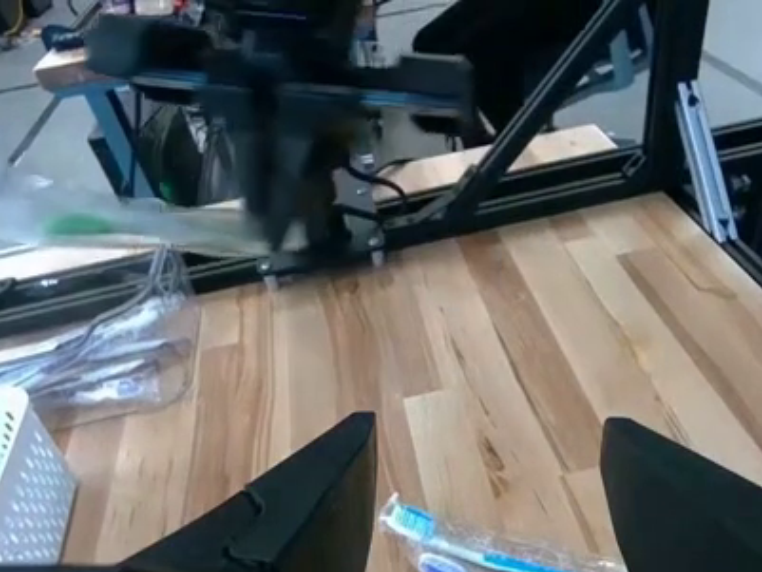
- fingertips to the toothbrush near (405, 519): 0.297 metres
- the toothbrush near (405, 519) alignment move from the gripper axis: left 0.031 metres / down 0.181 metres
